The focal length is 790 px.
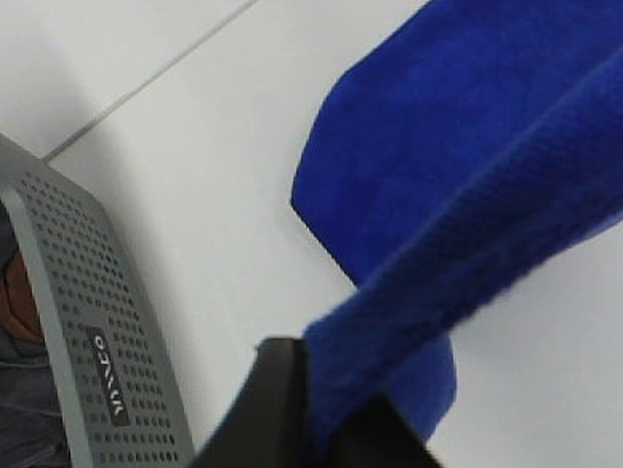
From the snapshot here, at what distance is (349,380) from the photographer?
101mm

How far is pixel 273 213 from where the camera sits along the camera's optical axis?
21.99 inches

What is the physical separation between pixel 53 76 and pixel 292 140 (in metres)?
0.215

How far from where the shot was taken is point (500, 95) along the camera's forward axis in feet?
1.591

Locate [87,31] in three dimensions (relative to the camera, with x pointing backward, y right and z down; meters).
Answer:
(-0.637, -0.183, -0.166)

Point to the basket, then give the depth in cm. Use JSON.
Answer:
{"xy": [100, 351], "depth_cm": 43.2}

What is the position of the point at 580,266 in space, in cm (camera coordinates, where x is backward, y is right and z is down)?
(-49.7, 16.7, 2.0)

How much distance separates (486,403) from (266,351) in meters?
0.406

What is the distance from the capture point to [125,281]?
1.680ft

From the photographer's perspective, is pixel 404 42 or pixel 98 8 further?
pixel 98 8

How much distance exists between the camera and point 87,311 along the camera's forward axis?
43.8 centimetres

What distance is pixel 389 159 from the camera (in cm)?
50.5

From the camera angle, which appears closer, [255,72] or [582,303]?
[582,303]

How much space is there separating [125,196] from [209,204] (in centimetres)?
6.8

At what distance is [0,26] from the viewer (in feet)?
2.171

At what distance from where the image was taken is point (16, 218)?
41.0 centimetres

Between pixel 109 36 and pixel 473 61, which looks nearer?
pixel 473 61
